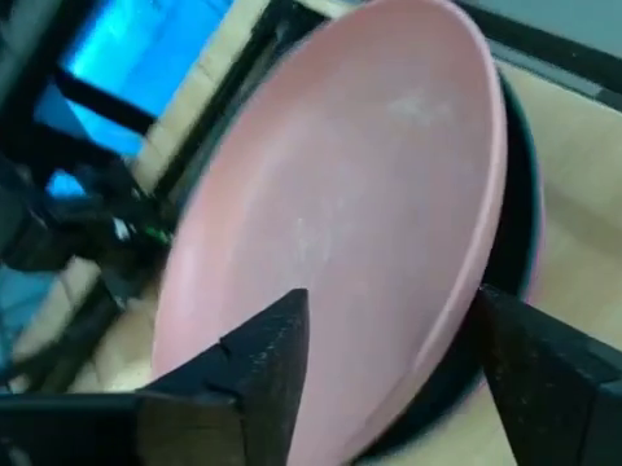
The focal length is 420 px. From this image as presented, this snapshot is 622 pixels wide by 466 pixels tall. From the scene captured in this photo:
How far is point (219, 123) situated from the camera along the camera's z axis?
54.9cm

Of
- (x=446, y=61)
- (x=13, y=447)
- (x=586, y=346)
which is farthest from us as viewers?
(x=446, y=61)

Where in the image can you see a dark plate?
(525, 194)

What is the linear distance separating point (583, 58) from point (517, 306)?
0.108 meters

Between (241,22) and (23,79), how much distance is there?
35.0 centimetres

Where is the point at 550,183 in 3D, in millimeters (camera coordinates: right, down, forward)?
(101, -21, 168)

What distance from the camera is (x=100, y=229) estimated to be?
0.517 metres

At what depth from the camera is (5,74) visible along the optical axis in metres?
0.665

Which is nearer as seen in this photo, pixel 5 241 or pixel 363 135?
pixel 363 135

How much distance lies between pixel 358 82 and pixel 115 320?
1.725 feet

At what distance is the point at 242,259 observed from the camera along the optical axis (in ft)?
0.743

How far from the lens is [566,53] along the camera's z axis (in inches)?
5.68

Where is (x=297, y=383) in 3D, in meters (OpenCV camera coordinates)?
(-0.003, 0.033, 0.092)

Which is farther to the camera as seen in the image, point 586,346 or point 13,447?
point 586,346

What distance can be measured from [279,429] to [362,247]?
0.353 ft

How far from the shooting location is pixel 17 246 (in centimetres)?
45.9

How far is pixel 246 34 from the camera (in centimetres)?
56.7

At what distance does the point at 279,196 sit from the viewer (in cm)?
22.3
